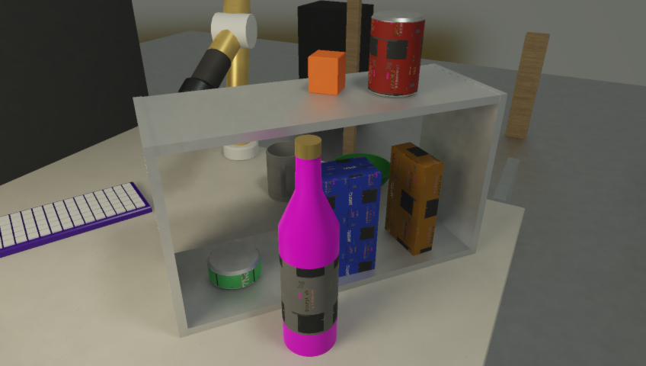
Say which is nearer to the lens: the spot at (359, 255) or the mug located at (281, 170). spot at (359, 255)
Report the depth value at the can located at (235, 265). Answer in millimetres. 726
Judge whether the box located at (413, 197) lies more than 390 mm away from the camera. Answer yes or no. yes
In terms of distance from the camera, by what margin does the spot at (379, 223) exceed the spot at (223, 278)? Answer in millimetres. 177
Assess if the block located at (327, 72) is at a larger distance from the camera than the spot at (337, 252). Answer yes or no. yes
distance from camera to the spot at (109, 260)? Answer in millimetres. 812
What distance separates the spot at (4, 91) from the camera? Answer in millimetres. 1005
